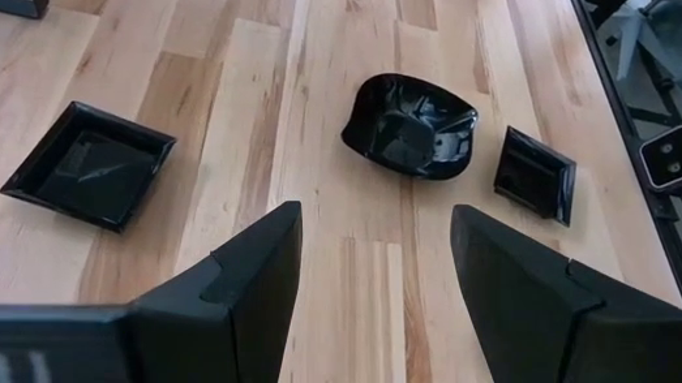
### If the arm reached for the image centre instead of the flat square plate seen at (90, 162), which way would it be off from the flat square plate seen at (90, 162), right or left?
right

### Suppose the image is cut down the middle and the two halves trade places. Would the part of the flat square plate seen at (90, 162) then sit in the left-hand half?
no

